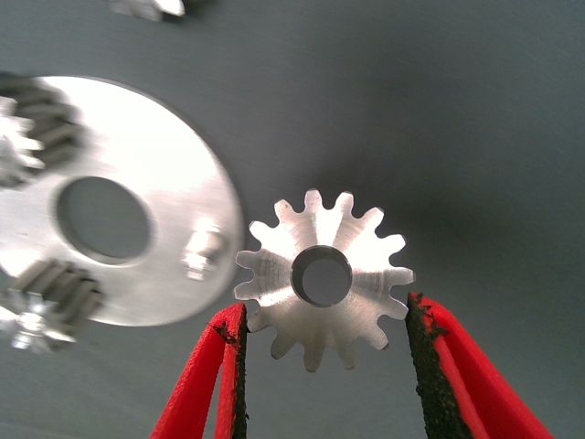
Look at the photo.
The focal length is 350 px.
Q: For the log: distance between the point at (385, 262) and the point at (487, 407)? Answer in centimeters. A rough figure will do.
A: ~4 cm.
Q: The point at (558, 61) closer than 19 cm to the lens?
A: Yes.
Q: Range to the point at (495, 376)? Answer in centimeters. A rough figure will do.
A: ~7 cm.
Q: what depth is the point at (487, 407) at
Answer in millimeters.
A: ~64 mm.
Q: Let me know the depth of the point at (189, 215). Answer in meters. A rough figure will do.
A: ~0.17 m.
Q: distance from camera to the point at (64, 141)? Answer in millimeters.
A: ~146 mm.
